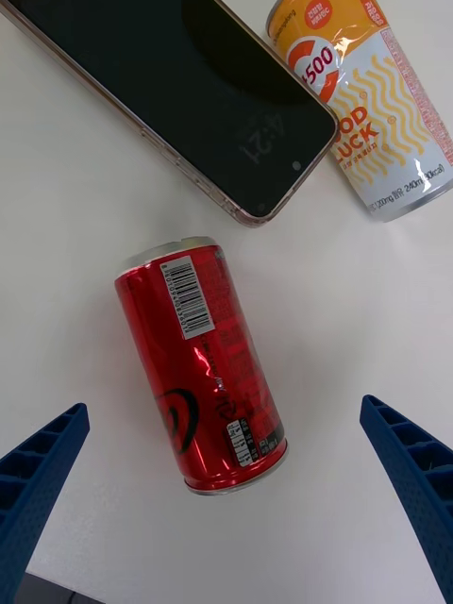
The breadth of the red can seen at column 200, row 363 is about 0.048 metres.
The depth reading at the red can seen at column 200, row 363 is 0.150 metres.
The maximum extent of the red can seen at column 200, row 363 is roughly 0.098 metres.
